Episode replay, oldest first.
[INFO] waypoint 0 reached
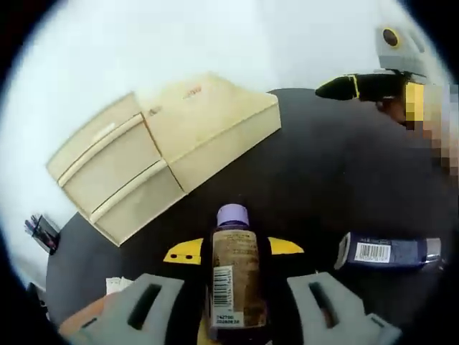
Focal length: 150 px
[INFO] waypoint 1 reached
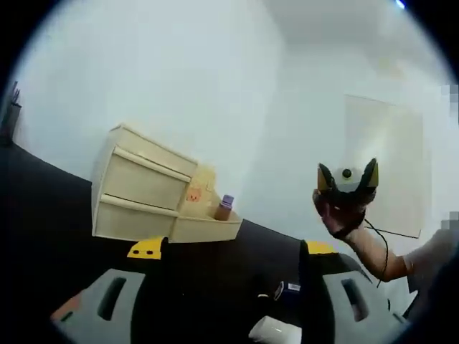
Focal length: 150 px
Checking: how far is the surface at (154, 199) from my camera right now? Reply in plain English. Around 0.191m.
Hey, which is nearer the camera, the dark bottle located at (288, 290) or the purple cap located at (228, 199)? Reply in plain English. The dark bottle is closer to the camera.
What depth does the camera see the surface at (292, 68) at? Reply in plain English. Estimated at 0.963m.
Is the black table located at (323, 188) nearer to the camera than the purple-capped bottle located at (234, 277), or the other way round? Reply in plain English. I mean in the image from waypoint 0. The purple-capped bottle is closer.
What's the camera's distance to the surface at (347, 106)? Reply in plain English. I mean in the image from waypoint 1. About 0.651m.
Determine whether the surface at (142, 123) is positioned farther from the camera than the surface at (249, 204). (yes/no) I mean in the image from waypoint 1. No
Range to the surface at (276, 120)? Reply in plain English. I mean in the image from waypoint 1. Maybe 0.906m.
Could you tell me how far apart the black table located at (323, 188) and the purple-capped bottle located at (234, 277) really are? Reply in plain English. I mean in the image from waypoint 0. About 0.125m.
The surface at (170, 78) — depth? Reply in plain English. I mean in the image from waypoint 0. Looks like 0.345m.
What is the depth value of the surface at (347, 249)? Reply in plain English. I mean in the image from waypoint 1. Close to 0.468m.
